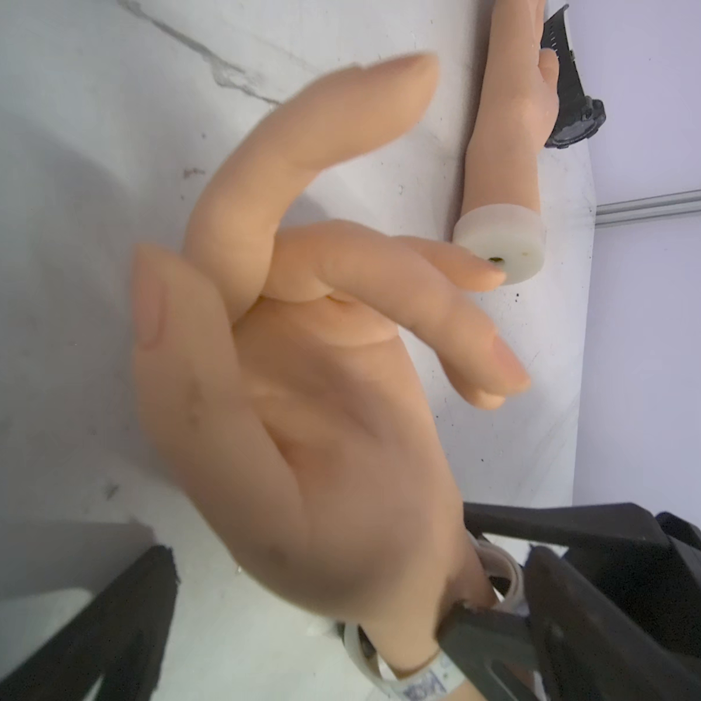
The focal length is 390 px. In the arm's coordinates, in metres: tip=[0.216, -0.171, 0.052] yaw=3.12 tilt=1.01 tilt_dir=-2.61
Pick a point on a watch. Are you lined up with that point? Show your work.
Watch: pixel (574, 103)
Going straight down, the gripper lands at: (354, 567)
Error right in the picture ~ 0.323 m
Error up in the picture ~ 0.248 m
Picture right, in the arm's axes = (cos(yaw), sin(yaw)) = (cos(3.12), sin(3.12)) = (-1.000, 0.022)
Picture up, in the arm's axes = (-sin(yaw), cos(yaw)) = (-0.022, -1.000)
Move = error right * picture right + error up * picture up = 0.323 * (-1.000, 0.022) + 0.248 * (-0.022, -1.000) = (-0.328, -0.241) m
Target = tip + move = (0.216, -0.171) + (-0.328, -0.241) = (-0.112, -0.412) m
Distance to move = sqrt((-0.328)**2 + (-0.241)**2) = 0.407 m
Lined up (within 0.02 m)? 0.407 >= 0.02, so no
